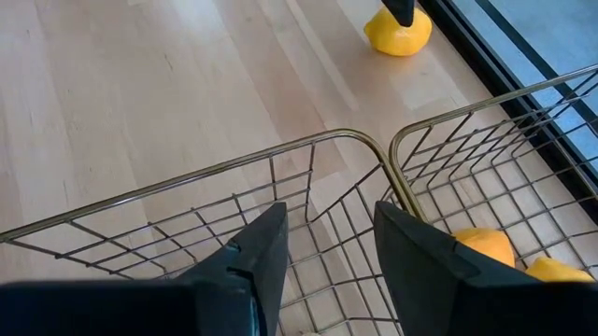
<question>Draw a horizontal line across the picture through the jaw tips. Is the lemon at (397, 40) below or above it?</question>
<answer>Above</answer>
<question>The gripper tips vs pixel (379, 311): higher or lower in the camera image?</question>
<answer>Higher</answer>
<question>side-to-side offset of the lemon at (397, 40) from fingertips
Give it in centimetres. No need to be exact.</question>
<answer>Right by 10 centimetres</answer>
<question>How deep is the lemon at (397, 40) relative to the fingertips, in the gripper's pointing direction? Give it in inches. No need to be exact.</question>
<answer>About 10 inches</answer>
